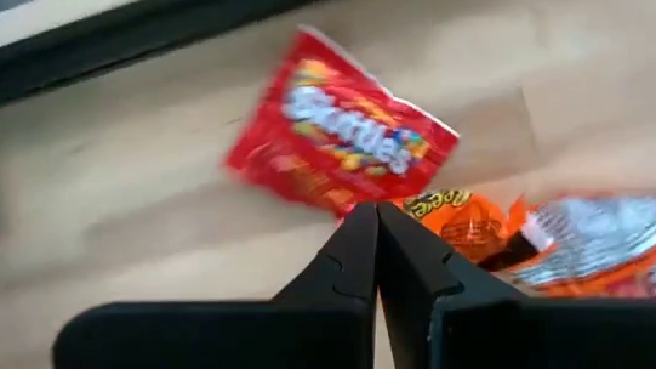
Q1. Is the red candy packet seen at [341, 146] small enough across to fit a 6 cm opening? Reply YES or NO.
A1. NO

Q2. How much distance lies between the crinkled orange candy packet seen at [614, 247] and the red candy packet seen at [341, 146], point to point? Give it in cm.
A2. 11.5

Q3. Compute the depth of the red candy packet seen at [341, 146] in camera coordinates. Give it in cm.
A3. 16.7

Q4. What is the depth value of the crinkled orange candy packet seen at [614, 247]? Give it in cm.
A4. 15.3

